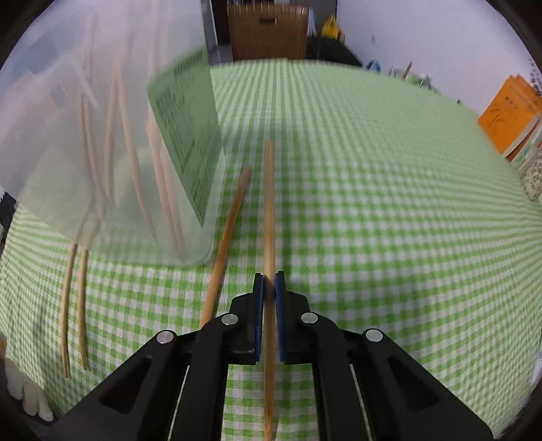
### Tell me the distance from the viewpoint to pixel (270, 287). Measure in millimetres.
118 mm or so.

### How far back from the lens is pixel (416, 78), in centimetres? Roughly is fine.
Close to 62 cm.

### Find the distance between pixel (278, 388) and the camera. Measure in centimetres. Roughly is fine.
I'd estimate 10 cm.

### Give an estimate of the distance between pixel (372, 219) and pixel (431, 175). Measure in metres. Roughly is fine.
About 0.12 m apart.

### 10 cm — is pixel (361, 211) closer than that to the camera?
no

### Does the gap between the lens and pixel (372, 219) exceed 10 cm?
yes

